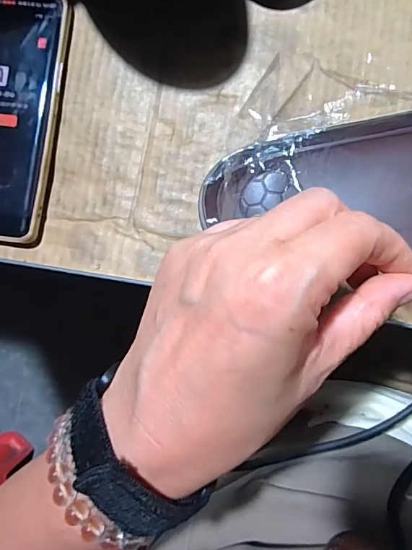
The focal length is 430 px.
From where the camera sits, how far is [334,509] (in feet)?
0.824

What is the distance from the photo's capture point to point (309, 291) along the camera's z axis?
0.129m

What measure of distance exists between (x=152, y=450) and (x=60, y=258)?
0.171m

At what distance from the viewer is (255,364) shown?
0.136 meters

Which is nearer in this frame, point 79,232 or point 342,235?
point 342,235

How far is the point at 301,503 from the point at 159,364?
165mm

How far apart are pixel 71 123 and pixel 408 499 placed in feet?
1.043

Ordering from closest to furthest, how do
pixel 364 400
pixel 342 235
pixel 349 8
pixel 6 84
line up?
1. pixel 342 235
2. pixel 349 8
3. pixel 6 84
4. pixel 364 400

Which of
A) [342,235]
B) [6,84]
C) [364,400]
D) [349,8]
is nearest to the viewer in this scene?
[342,235]

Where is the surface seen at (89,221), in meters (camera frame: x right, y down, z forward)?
(-0.074, -0.037, 0.289)

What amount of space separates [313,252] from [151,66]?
0.682 feet

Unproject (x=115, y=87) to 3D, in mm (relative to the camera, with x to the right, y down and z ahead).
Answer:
(-59, -127, 283)

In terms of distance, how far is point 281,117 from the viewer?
0.262 metres

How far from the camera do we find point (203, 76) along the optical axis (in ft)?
0.893

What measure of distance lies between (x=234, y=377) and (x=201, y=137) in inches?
7.16

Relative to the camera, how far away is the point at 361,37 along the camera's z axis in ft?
0.830

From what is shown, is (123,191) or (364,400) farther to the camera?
(364,400)

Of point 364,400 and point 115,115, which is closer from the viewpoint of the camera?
point 115,115

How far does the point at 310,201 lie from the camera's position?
0.155m

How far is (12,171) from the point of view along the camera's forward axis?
28.1cm

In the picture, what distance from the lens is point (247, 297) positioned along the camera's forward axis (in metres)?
0.131

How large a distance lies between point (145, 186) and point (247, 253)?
0.530ft

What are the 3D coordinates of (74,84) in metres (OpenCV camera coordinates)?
(-0.086, -0.129, 0.286)
